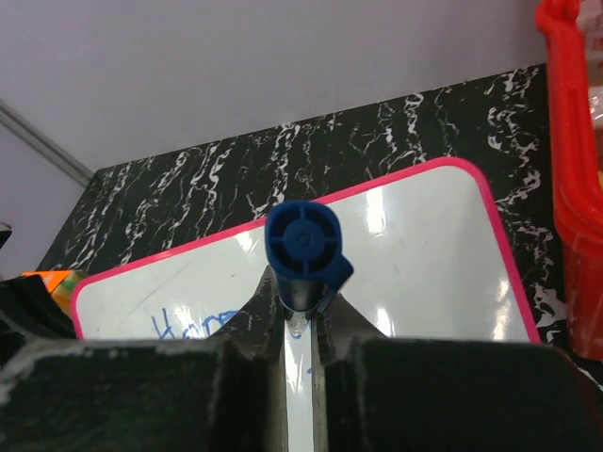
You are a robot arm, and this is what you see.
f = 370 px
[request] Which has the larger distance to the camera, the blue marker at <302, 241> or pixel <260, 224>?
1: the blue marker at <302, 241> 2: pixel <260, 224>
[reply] 2
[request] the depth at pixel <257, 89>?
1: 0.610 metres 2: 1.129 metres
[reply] 1
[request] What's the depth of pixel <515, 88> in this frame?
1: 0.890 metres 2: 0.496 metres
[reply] 2
